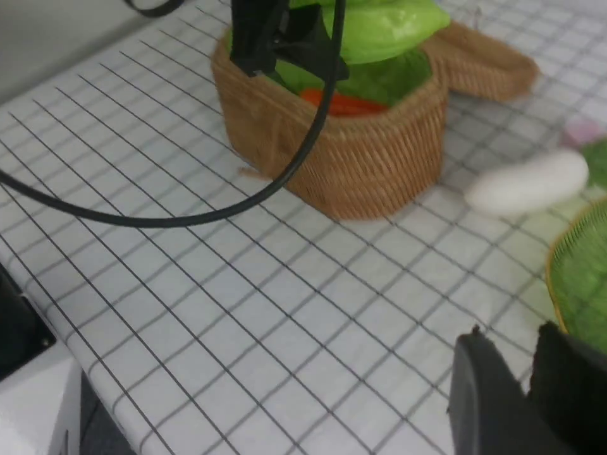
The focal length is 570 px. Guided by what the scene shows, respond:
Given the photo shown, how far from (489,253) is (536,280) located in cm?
5.1

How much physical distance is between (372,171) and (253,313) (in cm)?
18.4

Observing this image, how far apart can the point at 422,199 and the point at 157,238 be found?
0.302 meters

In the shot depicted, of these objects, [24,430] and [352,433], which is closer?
[352,433]

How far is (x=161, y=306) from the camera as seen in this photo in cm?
58.2

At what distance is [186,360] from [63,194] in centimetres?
31.2

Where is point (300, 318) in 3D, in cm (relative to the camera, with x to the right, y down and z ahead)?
(-0.3, 8.8, 55.6)

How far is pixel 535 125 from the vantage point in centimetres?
70.9

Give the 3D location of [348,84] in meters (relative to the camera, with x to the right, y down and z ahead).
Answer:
(0.056, -0.180, 0.726)

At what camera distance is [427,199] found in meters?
0.646

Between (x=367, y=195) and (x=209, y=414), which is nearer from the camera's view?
(x=209, y=414)

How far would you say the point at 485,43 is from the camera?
2.440ft

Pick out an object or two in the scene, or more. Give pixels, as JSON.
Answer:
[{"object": "shallow woven lid", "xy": [485, 62]}]

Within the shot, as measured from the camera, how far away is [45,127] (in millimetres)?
817

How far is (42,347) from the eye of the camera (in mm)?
573

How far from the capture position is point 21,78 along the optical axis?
36.01 inches

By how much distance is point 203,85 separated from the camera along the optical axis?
84.5cm
